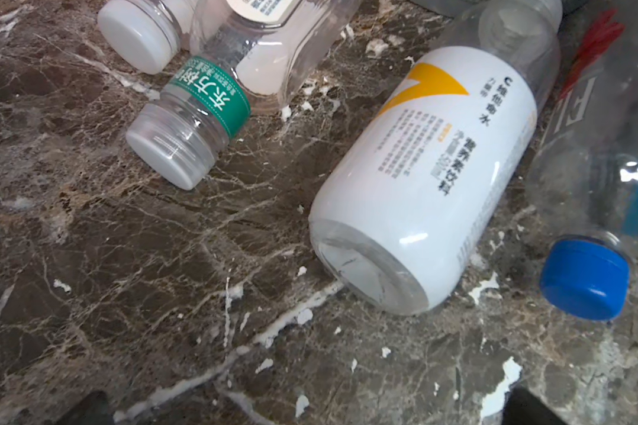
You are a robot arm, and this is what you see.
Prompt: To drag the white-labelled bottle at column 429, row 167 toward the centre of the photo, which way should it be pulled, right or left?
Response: left

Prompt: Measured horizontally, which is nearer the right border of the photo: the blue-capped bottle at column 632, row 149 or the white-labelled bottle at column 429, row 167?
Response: the blue-capped bottle

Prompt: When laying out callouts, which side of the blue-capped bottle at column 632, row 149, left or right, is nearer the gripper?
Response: left

